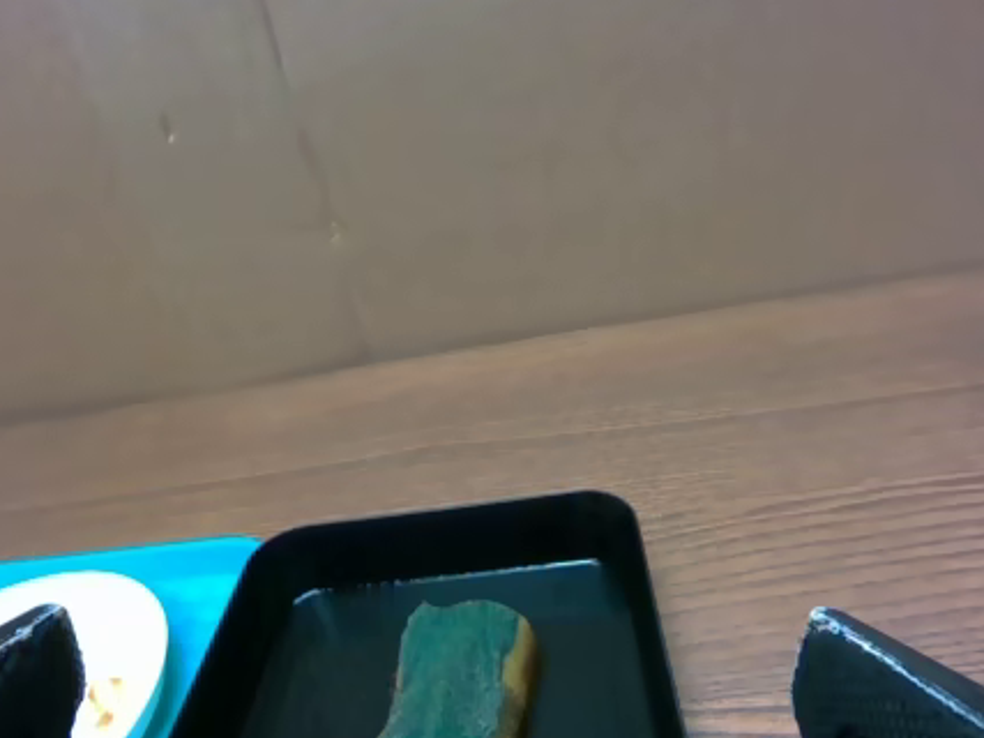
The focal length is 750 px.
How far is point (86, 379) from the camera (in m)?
0.693
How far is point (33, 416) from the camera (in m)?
0.720
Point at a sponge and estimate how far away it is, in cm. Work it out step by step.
Pixel: (468, 644)
Opposite edges: (394, 690), (521, 716)
Size in the image = √((521 - 394)² + (716 - 690)²) = 130 px
Physical size ≈ 4.9 cm
Depth = focal length · physical size / size in the image = 750 · 4.9 / 130 = 28.3 cm
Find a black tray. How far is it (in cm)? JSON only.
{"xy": [284, 713], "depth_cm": 32.0}
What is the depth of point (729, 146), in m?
0.544
